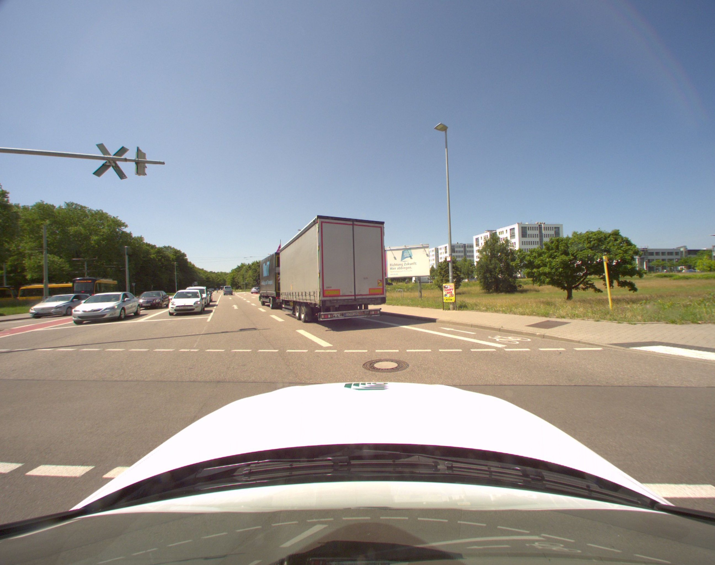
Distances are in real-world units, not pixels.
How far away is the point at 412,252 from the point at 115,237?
77.0 metres

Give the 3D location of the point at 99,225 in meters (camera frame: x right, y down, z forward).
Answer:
(-65.85, -13.65, 67.01)

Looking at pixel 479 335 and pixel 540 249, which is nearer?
pixel 479 335

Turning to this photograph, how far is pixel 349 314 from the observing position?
916 cm

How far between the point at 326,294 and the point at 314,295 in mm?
847

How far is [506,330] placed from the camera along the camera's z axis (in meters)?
7.74

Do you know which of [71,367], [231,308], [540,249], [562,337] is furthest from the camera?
[540,249]

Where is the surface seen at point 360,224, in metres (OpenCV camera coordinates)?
(-0.08, -1.91, 9.16)

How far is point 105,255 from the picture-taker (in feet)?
211

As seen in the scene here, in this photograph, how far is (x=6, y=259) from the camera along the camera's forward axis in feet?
112

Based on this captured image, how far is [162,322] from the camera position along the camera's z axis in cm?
1251

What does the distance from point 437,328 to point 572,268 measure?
2147cm

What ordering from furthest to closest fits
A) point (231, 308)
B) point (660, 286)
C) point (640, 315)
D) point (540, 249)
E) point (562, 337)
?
1. point (660, 286)
2. point (540, 249)
3. point (231, 308)
4. point (640, 315)
5. point (562, 337)

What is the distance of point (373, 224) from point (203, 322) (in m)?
9.22

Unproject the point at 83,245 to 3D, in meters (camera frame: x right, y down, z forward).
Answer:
(-65.51, -8.25, 62.71)

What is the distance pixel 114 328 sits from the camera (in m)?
11.0

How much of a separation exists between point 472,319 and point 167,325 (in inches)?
492

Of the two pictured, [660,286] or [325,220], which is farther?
[660,286]

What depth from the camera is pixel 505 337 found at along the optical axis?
22.5 ft

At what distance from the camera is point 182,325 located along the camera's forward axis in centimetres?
1146

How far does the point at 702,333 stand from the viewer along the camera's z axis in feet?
19.2

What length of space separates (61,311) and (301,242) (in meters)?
20.4

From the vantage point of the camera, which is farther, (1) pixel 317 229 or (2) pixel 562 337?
(1) pixel 317 229
